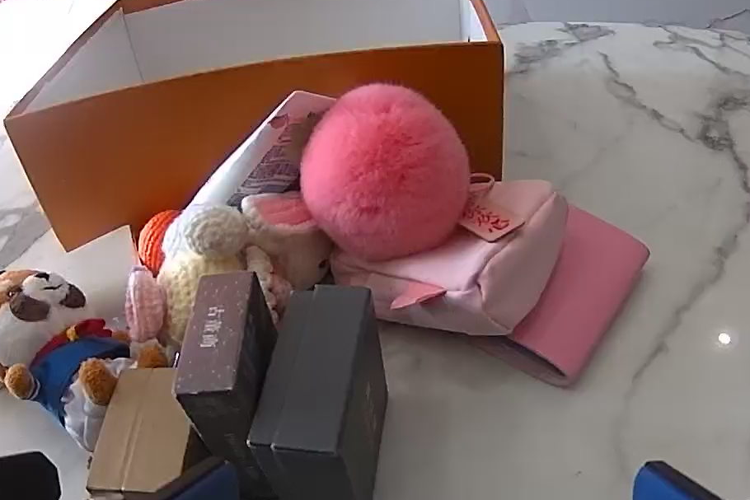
Prompt: A vertical line starts at the photo's centre and slides sideways. To cross the orange box at pixel [222, 33] before reaching a side edge, which way should it slide, right or left?
Response: Left.

Prompt: Taking image rows numbered from the top, is the row of the pink pom-pom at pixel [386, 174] minus the row of the pink pouch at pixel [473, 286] positive or negative?
Response: Negative.

